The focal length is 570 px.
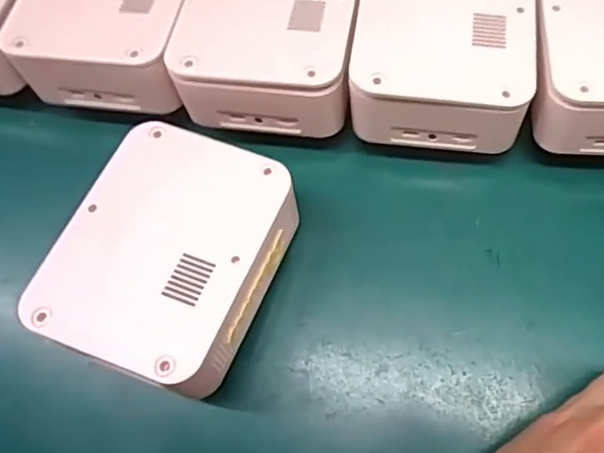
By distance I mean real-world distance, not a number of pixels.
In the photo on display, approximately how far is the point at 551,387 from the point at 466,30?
0.659 feet

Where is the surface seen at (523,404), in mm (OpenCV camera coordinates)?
(120, 97, 293)

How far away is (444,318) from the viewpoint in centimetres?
31.4

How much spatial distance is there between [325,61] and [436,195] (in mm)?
100

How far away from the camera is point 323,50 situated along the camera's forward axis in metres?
0.315

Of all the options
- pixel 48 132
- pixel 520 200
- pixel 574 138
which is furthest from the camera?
pixel 48 132

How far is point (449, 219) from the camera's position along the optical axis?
332 millimetres

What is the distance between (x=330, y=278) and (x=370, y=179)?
66 millimetres

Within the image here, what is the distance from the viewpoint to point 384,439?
0.979 feet

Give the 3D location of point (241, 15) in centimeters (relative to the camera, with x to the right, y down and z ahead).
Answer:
(-3.2, -11.8, 33.4)

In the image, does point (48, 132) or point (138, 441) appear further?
point (48, 132)

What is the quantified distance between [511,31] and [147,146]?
0.208 meters

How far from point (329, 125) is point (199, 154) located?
0.075m

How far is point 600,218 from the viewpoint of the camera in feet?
1.043

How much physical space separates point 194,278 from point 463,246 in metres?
0.152

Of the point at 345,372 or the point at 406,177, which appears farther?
the point at 406,177

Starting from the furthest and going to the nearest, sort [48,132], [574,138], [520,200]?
1. [48,132]
2. [520,200]
3. [574,138]

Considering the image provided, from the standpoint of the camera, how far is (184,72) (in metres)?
0.317

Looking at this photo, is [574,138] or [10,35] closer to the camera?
[574,138]

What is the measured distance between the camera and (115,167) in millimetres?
321

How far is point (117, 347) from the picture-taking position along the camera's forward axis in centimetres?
29.4

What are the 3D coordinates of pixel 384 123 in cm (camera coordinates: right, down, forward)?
(4.7, -5.7, 31.7)

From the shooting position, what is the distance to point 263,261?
0.992ft
